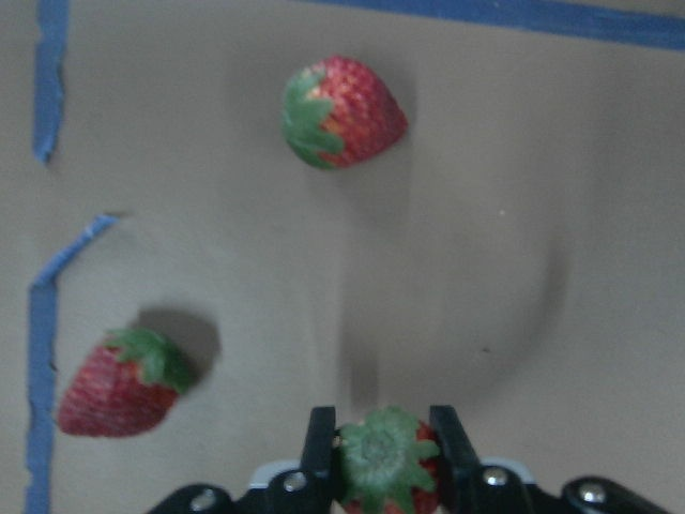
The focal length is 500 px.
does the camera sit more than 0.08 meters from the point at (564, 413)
Yes
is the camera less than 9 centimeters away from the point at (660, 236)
No
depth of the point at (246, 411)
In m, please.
It's about 0.173 meters away.
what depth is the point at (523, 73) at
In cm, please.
15.6 centimeters.
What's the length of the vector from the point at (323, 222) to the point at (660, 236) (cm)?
Around 11.1 centimeters.
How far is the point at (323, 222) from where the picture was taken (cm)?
Depth: 16.3 centimeters.
